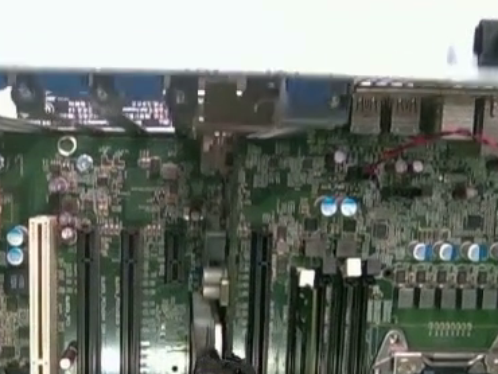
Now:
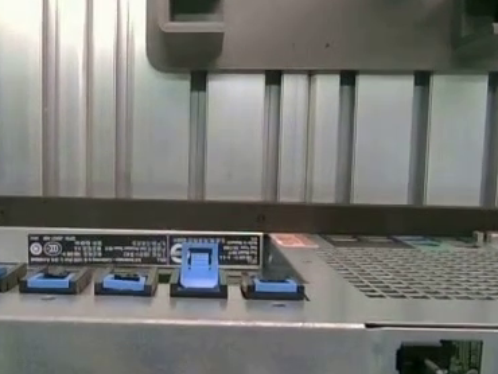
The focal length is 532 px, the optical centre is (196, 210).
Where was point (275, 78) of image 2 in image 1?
out of view
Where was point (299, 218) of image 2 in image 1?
hidden
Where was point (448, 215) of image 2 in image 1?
hidden
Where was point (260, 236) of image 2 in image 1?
hidden
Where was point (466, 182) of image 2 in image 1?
hidden
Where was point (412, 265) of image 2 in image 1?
hidden
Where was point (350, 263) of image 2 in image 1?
hidden
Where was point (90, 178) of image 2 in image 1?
hidden
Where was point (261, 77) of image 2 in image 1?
out of view
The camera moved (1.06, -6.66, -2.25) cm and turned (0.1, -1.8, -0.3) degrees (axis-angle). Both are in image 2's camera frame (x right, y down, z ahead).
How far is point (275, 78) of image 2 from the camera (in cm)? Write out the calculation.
Same point in image 1: out of view, so can't triangulate
Estimated depth ≈ 28.3 cm
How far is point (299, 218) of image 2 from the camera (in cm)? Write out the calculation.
Same point in image 1: hidden, so can't triangulate
Estimated depth ≈ 27.2 cm
